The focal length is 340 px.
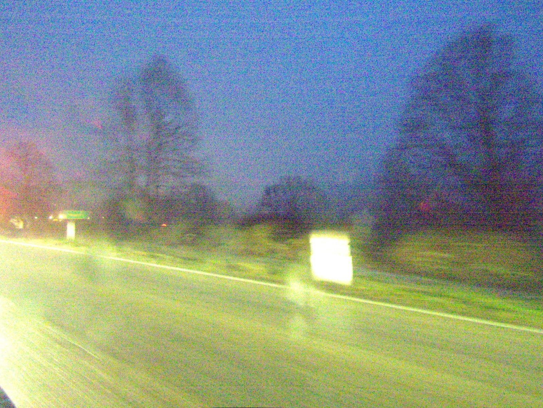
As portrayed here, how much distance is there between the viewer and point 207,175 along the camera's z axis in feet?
89.4

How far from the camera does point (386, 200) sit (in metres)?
36.5

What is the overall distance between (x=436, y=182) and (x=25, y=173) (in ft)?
227

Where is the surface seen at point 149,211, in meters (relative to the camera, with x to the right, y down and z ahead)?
(-10.63, 0.64, 28.79)

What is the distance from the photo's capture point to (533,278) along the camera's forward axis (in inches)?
315

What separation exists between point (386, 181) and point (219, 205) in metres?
22.1

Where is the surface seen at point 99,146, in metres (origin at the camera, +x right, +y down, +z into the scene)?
(-11.63, -3.74, 22.00)

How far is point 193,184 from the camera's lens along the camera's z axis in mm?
27209

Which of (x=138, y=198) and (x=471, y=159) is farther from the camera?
(x=471, y=159)

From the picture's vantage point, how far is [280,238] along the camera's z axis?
13.5 m

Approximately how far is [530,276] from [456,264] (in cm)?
145

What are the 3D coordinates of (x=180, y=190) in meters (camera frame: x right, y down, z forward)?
(-8.02, -1.14, 29.32)

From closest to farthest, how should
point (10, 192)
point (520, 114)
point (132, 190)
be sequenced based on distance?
point (132, 190) < point (520, 114) < point (10, 192)

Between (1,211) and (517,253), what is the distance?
265 feet

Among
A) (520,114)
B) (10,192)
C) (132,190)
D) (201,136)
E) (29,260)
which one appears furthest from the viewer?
(10,192)

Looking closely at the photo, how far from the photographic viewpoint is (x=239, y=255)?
1239 cm

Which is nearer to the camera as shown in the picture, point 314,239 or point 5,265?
point 5,265

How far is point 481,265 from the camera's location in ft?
29.3

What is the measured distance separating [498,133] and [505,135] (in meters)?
0.57

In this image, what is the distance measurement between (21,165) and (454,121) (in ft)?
244

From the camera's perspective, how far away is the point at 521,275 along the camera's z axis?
8.09m

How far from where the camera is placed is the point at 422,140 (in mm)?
36414

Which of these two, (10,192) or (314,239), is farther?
(10,192)
